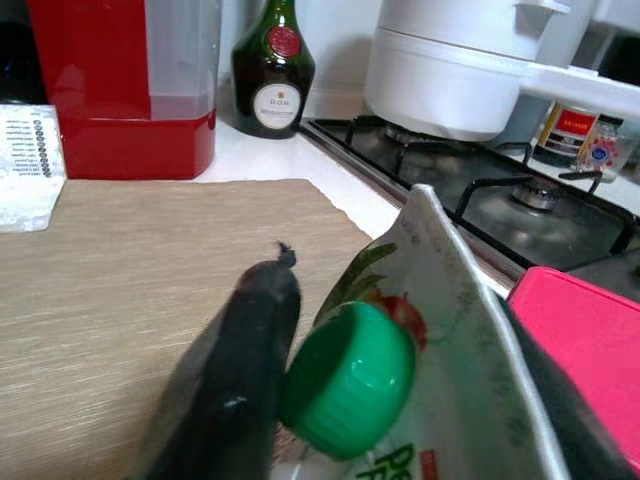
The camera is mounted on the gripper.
please estimate depth for the green cap at (350, 379)
Use inches. -> 2.7 inches
Farther one, the surface at (39, 305) or the surface at (39, 173)? -> The surface at (39, 173)
whats closer to the camera the surface at (354, 154) or the surface at (275, 212) -> The surface at (275, 212)
What's the depth to the surface at (490, 219) in inches? -> 14.5 inches
Please report the distance between the lens and the surface at (78, 400). Use inches. -> 6.3 inches
